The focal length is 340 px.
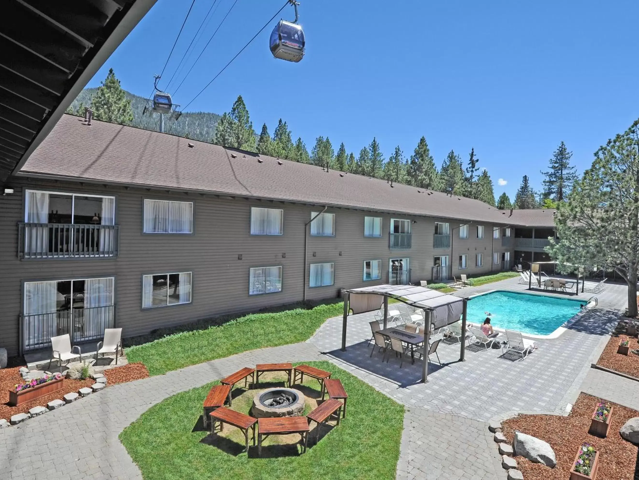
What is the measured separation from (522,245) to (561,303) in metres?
16.6

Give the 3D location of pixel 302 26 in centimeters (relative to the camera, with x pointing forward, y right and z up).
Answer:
(864, -40, 536)

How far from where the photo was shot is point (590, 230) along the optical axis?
17656mm

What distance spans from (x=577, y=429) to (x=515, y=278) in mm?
27722

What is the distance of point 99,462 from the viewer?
6576 mm

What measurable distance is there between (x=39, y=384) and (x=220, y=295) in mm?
7101

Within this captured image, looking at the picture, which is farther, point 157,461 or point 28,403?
point 28,403

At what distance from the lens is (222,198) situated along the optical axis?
15.3 metres

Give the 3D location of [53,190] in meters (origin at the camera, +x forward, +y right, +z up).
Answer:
(11.53, -8.60, 1.61)

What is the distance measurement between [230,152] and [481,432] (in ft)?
60.8

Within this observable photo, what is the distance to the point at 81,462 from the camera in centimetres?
657

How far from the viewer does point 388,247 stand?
924 inches

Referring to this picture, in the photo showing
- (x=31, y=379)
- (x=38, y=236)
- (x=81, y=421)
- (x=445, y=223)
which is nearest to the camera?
(x=81, y=421)

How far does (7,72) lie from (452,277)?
1182 inches

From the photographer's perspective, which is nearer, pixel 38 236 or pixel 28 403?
pixel 28 403

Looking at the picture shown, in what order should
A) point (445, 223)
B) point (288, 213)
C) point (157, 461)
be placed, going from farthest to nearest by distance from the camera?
point (445, 223) > point (288, 213) > point (157, 461)

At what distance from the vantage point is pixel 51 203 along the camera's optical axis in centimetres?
1174

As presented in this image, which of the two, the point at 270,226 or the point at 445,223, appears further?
the point at 445,223

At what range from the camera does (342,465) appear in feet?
21.1

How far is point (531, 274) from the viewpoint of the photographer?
92.1ft

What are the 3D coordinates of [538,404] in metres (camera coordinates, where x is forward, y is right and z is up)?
(8.63, 5.67, -4.26)

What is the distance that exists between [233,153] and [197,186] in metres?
7.16

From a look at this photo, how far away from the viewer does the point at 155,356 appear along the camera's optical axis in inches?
462
